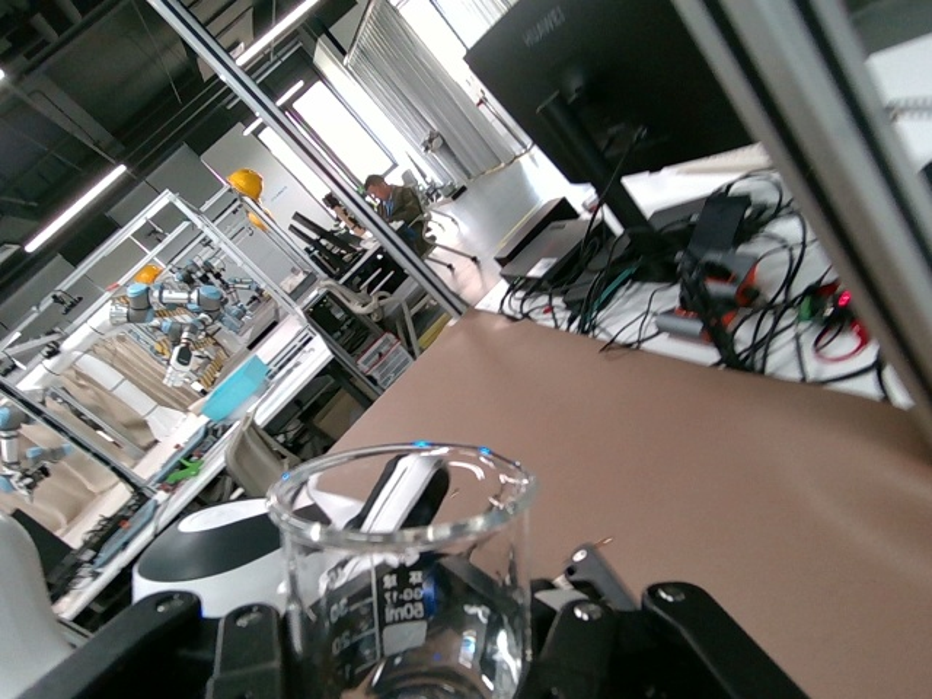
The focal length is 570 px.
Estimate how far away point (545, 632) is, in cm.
11.5
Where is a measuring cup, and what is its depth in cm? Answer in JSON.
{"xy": [405, 557], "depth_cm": 10.0}
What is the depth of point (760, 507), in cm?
48.6
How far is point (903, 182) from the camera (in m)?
0.271
